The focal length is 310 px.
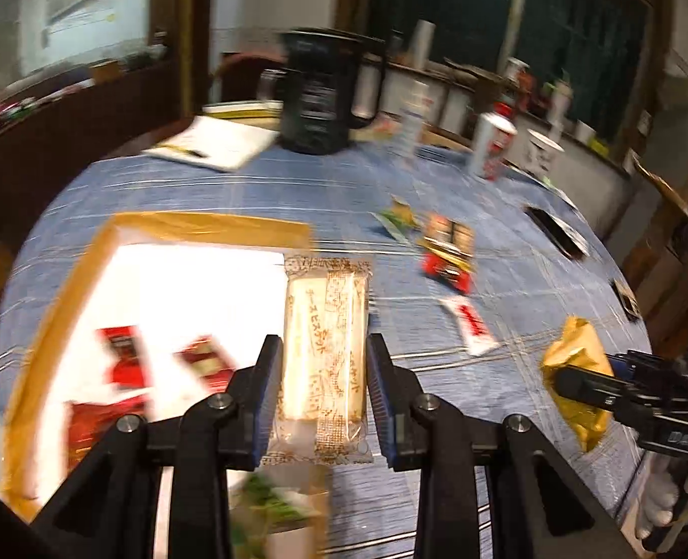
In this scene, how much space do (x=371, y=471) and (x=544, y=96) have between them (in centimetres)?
176.4

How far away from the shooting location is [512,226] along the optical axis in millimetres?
488

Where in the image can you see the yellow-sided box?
[54,317]

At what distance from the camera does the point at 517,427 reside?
0.219 ft

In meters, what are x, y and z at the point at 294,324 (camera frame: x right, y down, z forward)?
(-0.020, 0.018, 0.121)

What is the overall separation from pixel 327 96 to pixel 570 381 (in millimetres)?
511

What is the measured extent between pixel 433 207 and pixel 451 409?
1.433 feet

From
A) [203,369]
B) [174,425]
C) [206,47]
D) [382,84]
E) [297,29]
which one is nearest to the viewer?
[174,425]

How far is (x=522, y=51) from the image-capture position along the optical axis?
1047 mm

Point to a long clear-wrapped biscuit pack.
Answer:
(325, 337)

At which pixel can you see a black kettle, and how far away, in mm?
[325, 96], 455 mm

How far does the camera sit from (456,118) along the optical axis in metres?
1.341

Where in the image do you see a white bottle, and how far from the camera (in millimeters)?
(413, 126), 489 millimeters

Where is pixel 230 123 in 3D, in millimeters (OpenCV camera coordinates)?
(-226, -317, 541)

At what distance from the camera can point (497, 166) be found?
572mm

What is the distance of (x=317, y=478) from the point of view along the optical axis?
6.06 inches

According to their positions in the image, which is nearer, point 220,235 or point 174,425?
point 174,425

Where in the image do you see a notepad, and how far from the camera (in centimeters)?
[219, 141], 49.7 centimeters

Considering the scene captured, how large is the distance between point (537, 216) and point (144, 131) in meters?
1.633

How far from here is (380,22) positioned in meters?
1.210

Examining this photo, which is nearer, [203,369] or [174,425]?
[174,425]

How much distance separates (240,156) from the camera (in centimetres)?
47.1
